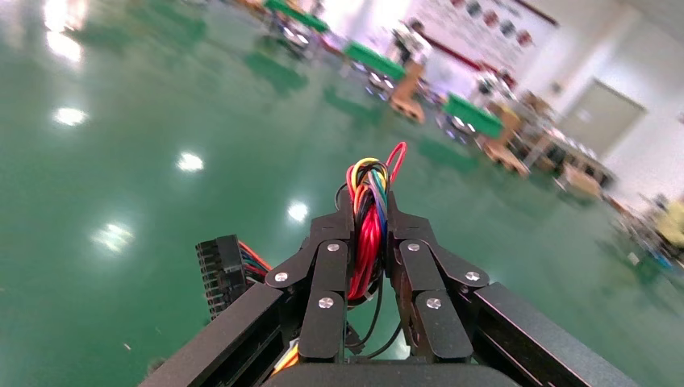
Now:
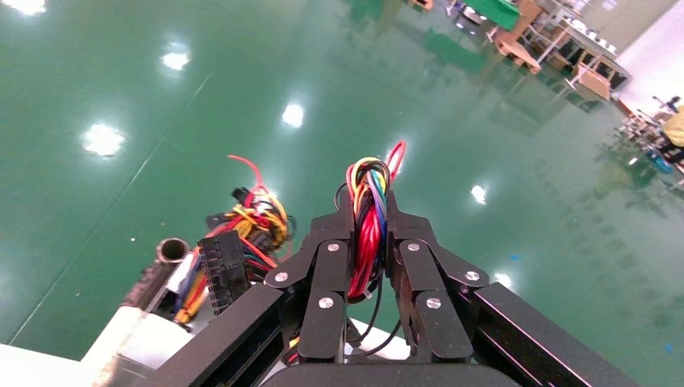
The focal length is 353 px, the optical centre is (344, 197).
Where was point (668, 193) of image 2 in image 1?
[675, 291]
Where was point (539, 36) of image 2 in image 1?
[525, 143]
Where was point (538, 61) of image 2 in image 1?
[527, 165]
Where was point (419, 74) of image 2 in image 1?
[414, 177]
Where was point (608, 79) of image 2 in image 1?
[597, 180]
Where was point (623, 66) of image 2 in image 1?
[608, 169]
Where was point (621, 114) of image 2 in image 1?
[615, 212]
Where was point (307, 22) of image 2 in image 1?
[313, 132]
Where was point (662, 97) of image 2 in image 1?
[650, 196]
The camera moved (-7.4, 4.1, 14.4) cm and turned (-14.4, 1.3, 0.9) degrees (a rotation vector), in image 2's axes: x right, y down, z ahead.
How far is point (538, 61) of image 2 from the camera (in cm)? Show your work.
In image 1: (527, 165)
Lens distortion: small
Without the rotation = (527, 165) rotated by (14.4, -1.3, -0.9) degrees = (526, 69)
Disparity in x = 526 - 538 = -12 px
Pixels from centre = 526 - 344 = 182 px
Depth = (focal length · move right - pixels from centre · move ahead) / disparity = (353 · (-7.4) - 182 · 14.4) / (-12) = (-2612.2 - 2620.8) / (-12) = -5233 / (-12) = 436.1 cm
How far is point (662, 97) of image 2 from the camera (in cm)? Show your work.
In image 1: (650, 196)
Lens distortion: small
Without the rotation = (650, 196) rotated by (14.4, -1.3, -0.9) degrees = (646, 101)
Disparity in x = 646 - 662 = -16 px
Pixels from centre = 646 - 344 = 302 px
Depth = (focal length · move right - pixels from centre · move ahead) / disparity = (353 · (-7.4) - 302 · 14.4) / (-16) = (-2612.2 - 4348.8) / (-16) = -6961 / (-16) = 435.1 cm
